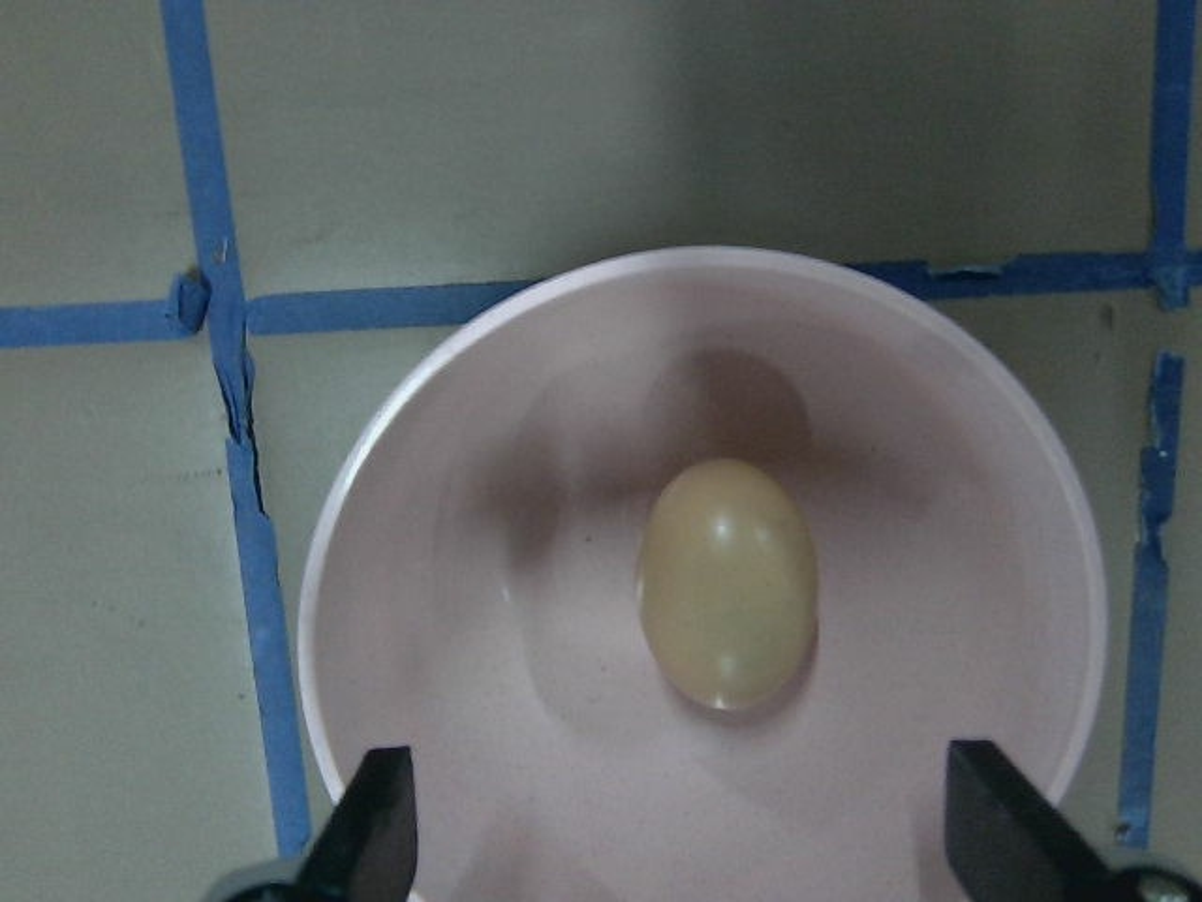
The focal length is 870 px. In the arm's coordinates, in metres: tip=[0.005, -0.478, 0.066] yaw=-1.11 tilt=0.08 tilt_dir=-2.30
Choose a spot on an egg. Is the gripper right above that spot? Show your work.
Egg: pixel (727, 564)
Spot straight below the gripper: (655, 675)
Gap right in the image ≈ 0.016 m
Gap up in the image ≈ 0.028 m
Image right, in the arm's axes = (cos(yaw), sin(yaw)) = (cos(-1.11), sin(-1.11)) = (0.445, -0.896)
Image up, in the arm's axes = (-sin(yaw), cos(yaw)) = (0.896, 0.445)
Move = gap right × image right + gap up × image up = 0.016 × (0.445, -0.896) + 0.028 × (0.896, 0.445) = (0.032, -0.002) m
New position = tip + move = (0.005, -0.478) + (0.032, -0.002) = (0.037, -0.480) m
Length of the move = √(0.032² + (-0.002)²) = 0.032 m
Lined up (within 0.02 m)? 0.032 ≥ 0.02, so no
